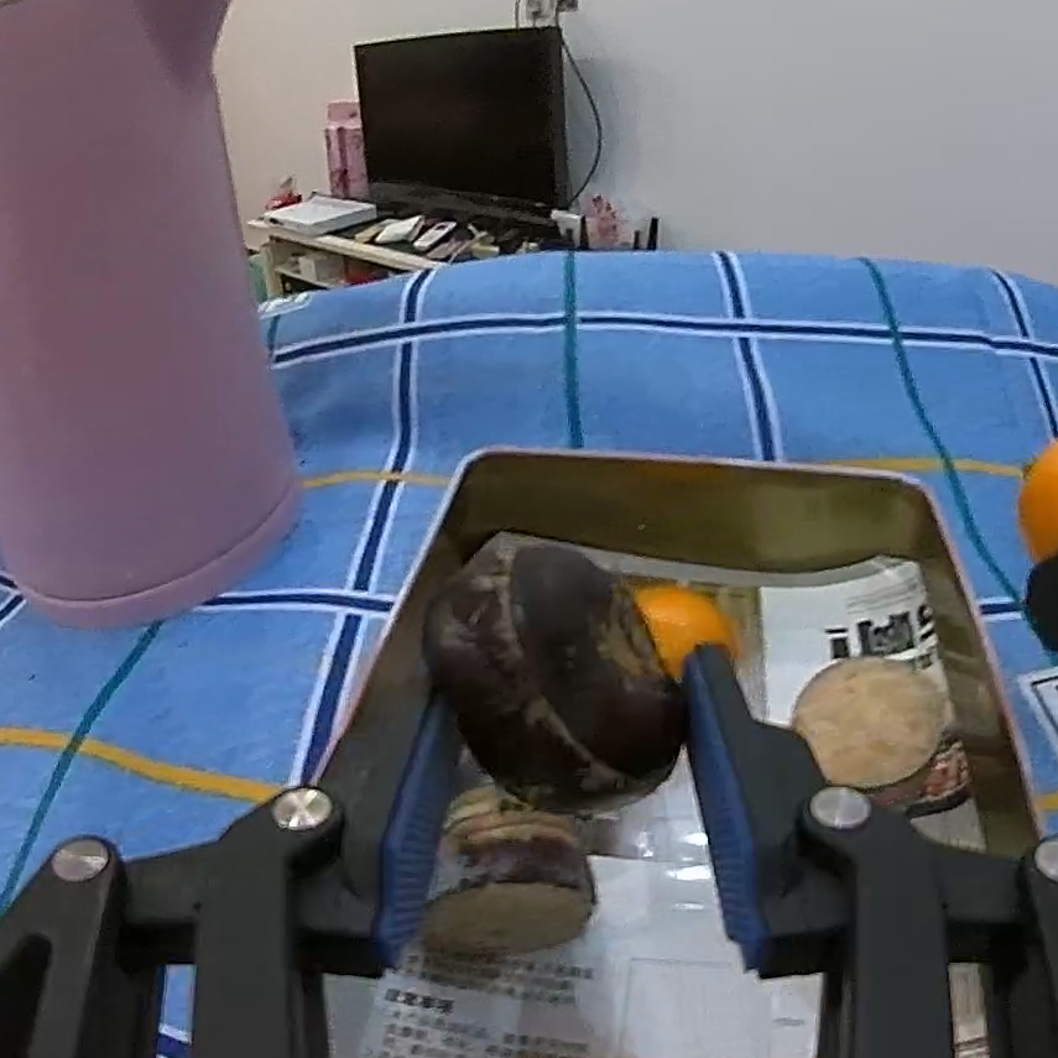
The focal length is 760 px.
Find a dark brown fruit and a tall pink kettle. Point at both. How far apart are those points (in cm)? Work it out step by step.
Dark brown fruit: at (556, 687), depth ≈ 9.5 cm
Tall pink kettle: at (40, 162), depth ≈ 16.3 cm
Offset in the image plane ≈ 19.1 cm
Depth offset = 16.3 - 9.5 = 6.8 cm
Distance = √(offset in the image plane² + depth offset²) = √(19.1² + 6.8²) = 20.3 cm
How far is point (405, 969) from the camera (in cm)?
14.0
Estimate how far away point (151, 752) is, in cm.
18.6
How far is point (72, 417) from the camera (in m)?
0.202
